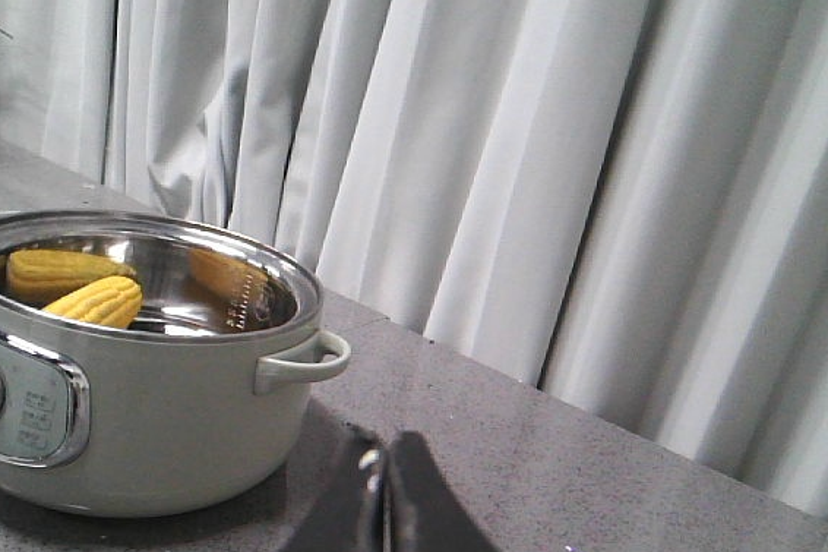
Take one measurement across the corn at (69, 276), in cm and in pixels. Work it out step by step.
True size ≈ 10.2 cm
Endpoints: (6, 276), (135, 276)
Size in pixels = 135 − 6 = 129 px
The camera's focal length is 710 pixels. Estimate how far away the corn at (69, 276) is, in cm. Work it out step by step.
Depth = focal length × true size ÷ size in pixels = 710 × 10.2 ÷ 129 = 56.1 cm
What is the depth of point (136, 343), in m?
0.39
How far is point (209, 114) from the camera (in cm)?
104.1
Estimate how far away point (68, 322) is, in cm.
38.8
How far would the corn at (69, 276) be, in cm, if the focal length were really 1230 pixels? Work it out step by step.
Depth = focal length × true size ÷ size in pixels = 1230 × 10.2 ÷ 129 = 97.3 cm
